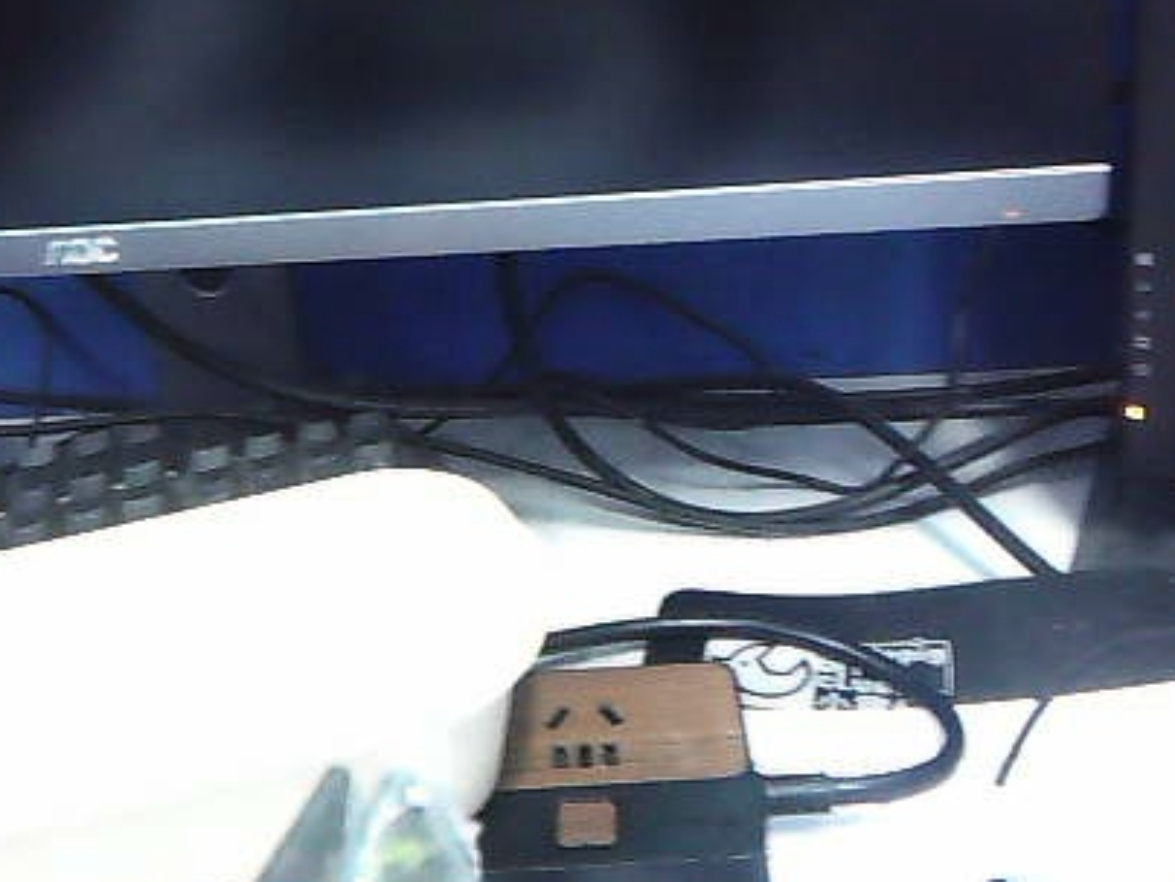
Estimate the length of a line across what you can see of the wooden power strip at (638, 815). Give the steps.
Physical span ≈ 6.7 cm
Endpoints: (483, 823), (764, 809)
Span in pixels = √((764 - 483)² + (823 - 809)²) = 281 px
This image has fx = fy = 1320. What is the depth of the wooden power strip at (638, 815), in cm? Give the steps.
Depth = focal length · physical span / span in pixels = 1320 · 6.7 / 281 = 31.5 cm
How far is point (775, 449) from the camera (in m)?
0.523
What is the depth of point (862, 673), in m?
0.400
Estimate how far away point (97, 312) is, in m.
0.601
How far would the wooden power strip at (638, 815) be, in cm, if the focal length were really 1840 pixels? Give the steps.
Depth = focal length · physical span / span in pixels = 1840 · 6.7 / 281 = 43.9 cm
